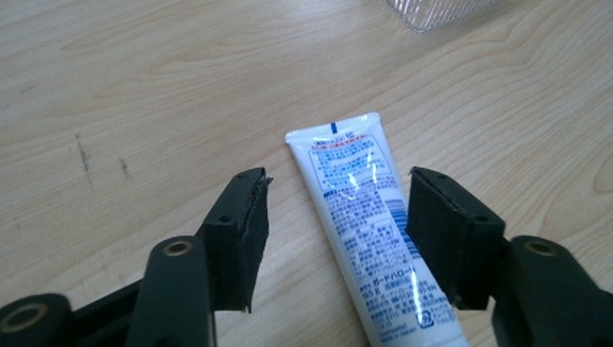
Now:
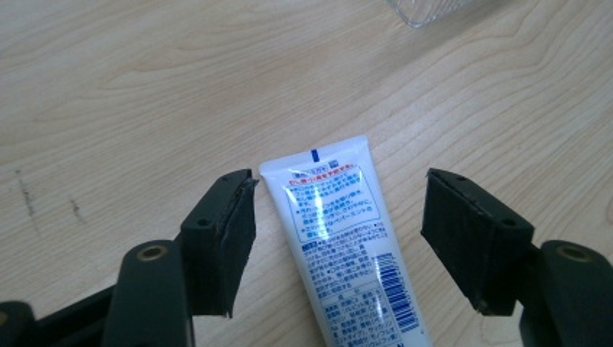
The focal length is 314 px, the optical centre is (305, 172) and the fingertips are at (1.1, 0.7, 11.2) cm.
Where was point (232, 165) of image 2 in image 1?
[261, 136]
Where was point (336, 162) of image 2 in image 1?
[352, 134]
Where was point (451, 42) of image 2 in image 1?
[450, 44]
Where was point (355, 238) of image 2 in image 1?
[370, 187]
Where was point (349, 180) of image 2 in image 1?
[363, 145]
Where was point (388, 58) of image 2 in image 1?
[396, 56]
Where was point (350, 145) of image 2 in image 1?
[365, 120]
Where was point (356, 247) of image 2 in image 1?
[371, 193]
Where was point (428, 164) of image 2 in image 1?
[432, 140]
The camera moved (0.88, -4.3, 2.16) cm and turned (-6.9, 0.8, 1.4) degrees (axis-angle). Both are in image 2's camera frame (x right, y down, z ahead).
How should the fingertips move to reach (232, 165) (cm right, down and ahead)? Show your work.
In image 1: (261, 136)
Lens distortion: small
With the camera's turn undone = (261, 136) rotated by (6.9, -0.8, -1.4) degrees = (254, 98)
Parallax in y = 98 − 165 = -67 px
Pixels from centre = 98 − 172 = -74 px
Depth = (focal length × move down − pixels from centre × move ahead) / parallax = (314 × (-4.3) − (-74) × 2.16) / (-67) = (-1350.2 − (-159.84)) / (-67) = -1190.36 / (-67) = 17.8 cm
Right of the camera = (x − centre x) × depth / focal length = (232 − 305) × 17.8 / 314 = -4.1 cm
Down from the camera = (y − centre y) × depth / focal length = (165 − 172) × 17.8 / 314 = -0.4 cm
From the fingertips = (right, down, depth) − fingertips = (-4.1, -0.4, 17.8) − (1.1, 0.7, 11.2) = (-5.2, -1.1, 6.6) cm
Between the fingers? no
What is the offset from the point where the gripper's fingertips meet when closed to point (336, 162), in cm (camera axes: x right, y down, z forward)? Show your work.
In image 1: (352, 134)
Lens distortion: small
With the camera's turn undone = (352, 134) rotated by (6.9, -0.8, -1.4) degrees = (347, 94)
Parallax in y = 94 − 162 = -68 px
Pixels from centre = 94 − 172 = -78 px
Depth = (focal length × move down − pixels from centre × move ahead) / parallax = (314 × (-4.3) − (-78) × 2.16) / (-68) = (-1350.2 − (-168.48)) / (-68) = -1181.72 / (-68) = 17.4 cm
Right of the camera = (x − centre x) × depth / focal length = (336 − 305) × 17.4 / 314 = 1.7 cm
Down from the camera = (y − centre y) × depth / focal length = (162 − 172) × 17.4 / 314 = -0.6 cm
From the fingertips = (right, down, depth) − fingertips = (1.7, -0.6, 17.4) − (1.1, 0.7, 11.2) = (0.6, -1.3, 6.2) cm
Between the fingers? no
